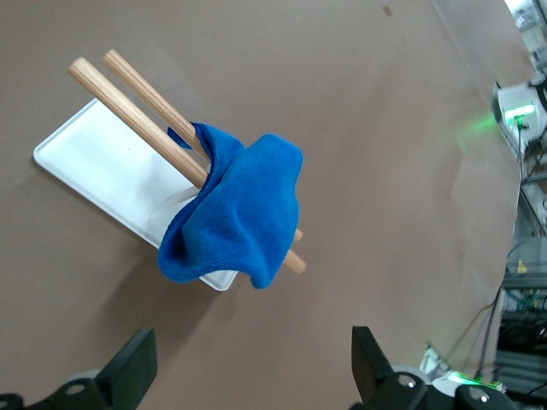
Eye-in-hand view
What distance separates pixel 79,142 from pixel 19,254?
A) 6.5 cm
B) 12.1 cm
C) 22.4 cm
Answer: B
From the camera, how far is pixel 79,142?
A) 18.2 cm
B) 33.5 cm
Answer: B
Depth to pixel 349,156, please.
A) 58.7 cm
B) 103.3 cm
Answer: A
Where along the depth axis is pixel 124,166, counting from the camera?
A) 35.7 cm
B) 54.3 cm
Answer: A
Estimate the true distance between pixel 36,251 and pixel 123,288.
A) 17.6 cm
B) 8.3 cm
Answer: B
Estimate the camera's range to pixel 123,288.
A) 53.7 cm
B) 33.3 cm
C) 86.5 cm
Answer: B
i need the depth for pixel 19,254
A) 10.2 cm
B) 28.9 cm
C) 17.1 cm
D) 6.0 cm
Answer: B
